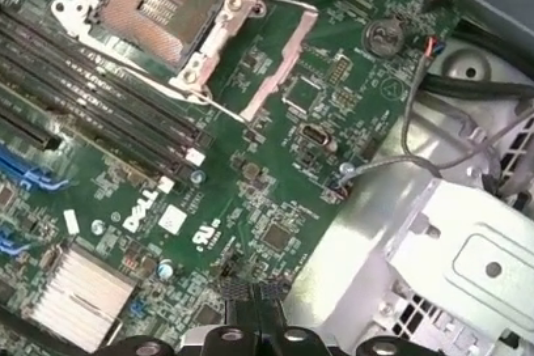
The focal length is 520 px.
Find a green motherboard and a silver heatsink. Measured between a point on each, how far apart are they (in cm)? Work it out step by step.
Green motherboard: pixel (170, 102), depth ~ 28.4 cm
Silver heatsink: pixel (87, 293), depth ~ 27.7 cm
Offset in the image plane ~ 11.3 cm
Depth offset = 28.4 - 27.7 = 0.7 cm
Straight-line distance = sqrt(offset in the image plane**2 + depth offset**2) = sqrt(11.3**2 + 0.7**2) = 11.3 cm
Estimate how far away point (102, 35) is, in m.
0.28
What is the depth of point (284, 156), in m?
0.28
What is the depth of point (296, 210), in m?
0.28
